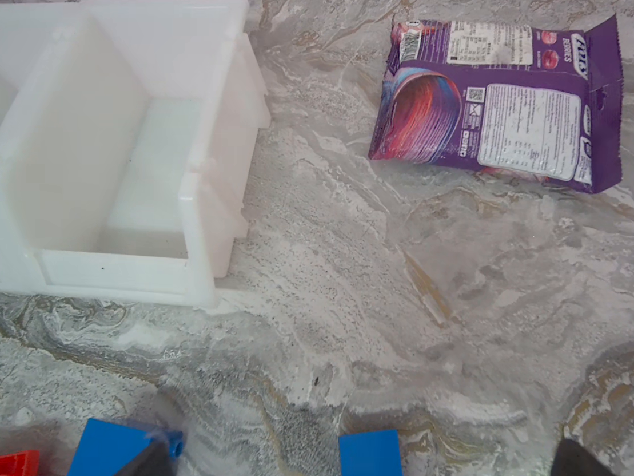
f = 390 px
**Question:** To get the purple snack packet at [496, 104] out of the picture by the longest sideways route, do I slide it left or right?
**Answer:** left

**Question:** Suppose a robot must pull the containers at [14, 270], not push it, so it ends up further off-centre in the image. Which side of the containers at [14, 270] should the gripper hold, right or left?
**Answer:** left

